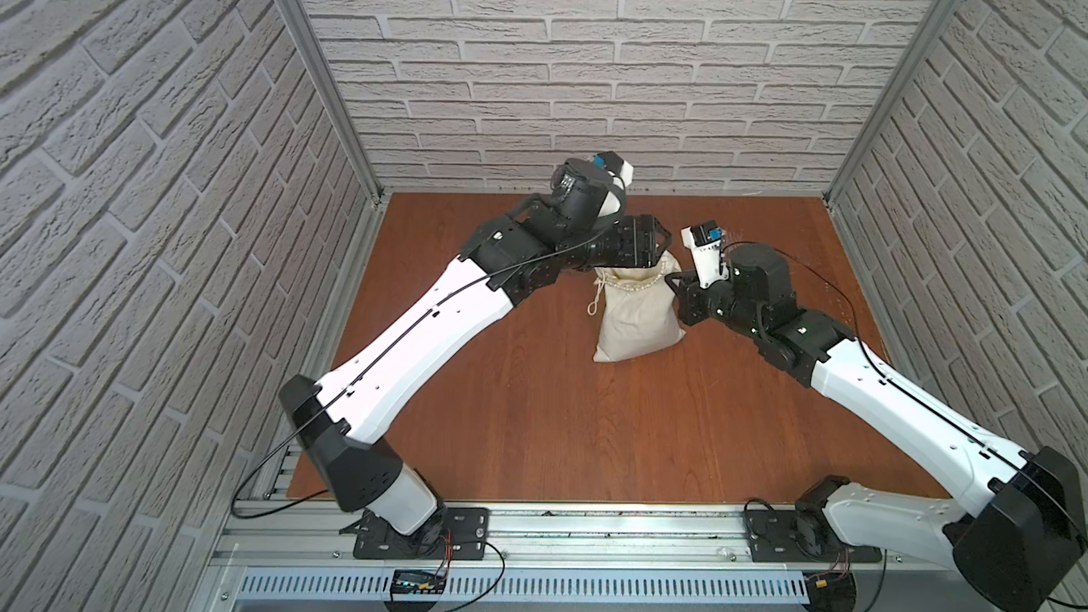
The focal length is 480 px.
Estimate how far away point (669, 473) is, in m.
0.821
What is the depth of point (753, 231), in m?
1.158
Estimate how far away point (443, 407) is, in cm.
88.3
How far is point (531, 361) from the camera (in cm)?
94.4
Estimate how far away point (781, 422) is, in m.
0.874
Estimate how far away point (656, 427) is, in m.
0.863
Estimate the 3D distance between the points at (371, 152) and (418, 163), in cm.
11.1
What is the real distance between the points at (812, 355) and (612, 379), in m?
0.450
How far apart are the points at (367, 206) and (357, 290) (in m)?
0.300
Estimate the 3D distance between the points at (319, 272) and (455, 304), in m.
0.723
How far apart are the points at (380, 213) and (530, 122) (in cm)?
44.9
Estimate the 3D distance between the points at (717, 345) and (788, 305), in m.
0.382
